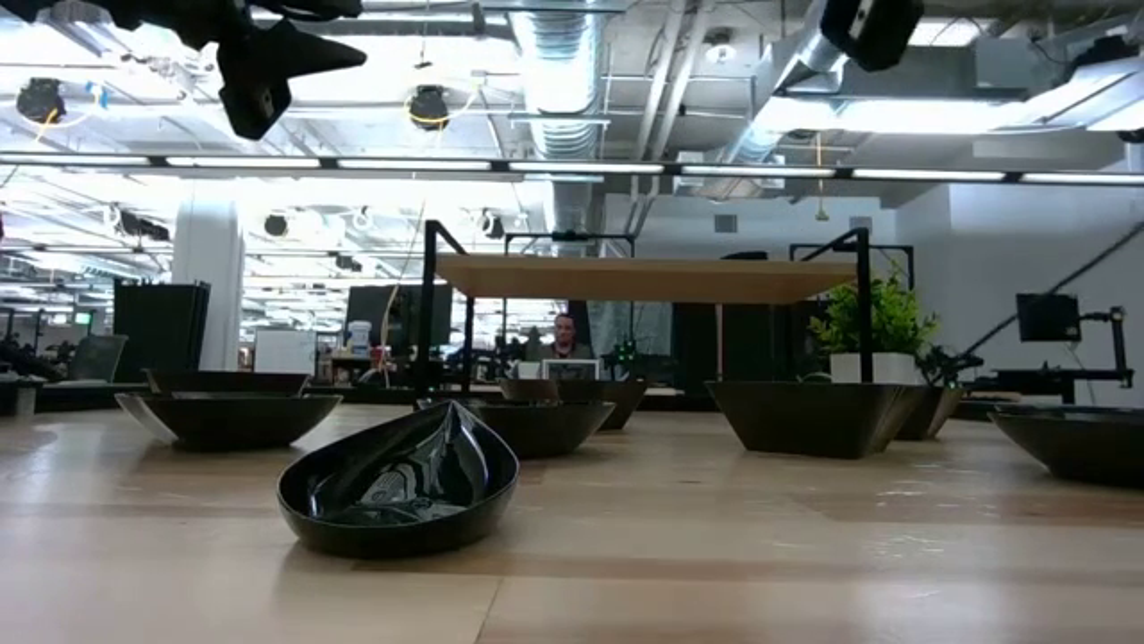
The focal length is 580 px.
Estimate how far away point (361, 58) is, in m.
0.37
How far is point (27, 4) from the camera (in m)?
0.36
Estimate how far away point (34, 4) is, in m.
0.36
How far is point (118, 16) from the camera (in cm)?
35.2
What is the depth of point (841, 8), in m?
0.38
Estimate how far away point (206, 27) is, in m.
0.36
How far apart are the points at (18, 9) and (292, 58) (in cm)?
16.3
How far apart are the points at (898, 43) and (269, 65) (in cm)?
38.3
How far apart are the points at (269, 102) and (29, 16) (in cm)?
13.5
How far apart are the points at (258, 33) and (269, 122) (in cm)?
6.4
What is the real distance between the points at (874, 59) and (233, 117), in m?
0.42
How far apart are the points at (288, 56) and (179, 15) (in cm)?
5.9
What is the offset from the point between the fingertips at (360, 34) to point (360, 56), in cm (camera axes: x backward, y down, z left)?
-1.1, 0.8, 0.4
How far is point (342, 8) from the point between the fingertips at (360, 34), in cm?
2.2
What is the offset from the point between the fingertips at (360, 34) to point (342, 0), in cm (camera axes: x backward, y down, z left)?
1.9, -1.1, 0.4
